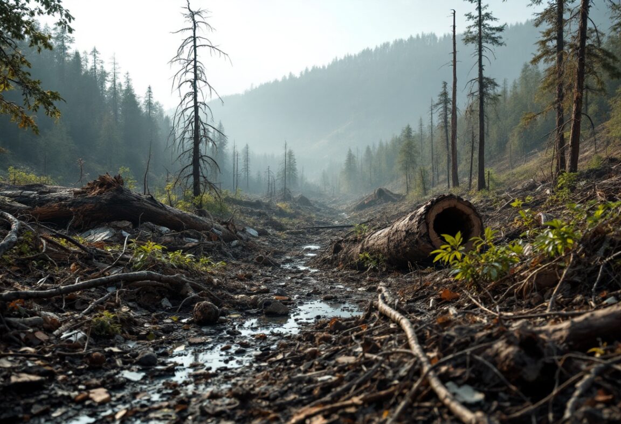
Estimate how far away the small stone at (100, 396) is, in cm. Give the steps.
Edges: (88, 395), (110, 395)
Real span ≈ 18.1 cm
Span in the image = 110 − 88 = 22 px
Focal length ≈ 340 px
Depth = focal length × real span / span in the image = 340 × 18.1 / 22 = 279.7 cm
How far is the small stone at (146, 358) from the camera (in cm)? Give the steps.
Edges: (135, 359), (157, 359)
Real span ≈ 22.8 cm
Span in the image = 157 − 135 = 22 px
Depth = focal length × real span / span in the image = 340 × 22.8 / 22 = 352.4 cm
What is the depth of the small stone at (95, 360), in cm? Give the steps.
Edges: (87, 359), (106, 359)
Real span ≈ 18.2 cm
Span in the image = 106 − 87 = 19 px
Depth = focal length × real span / span in the image = 340 × 18.2 / 19 = 325.7 cm
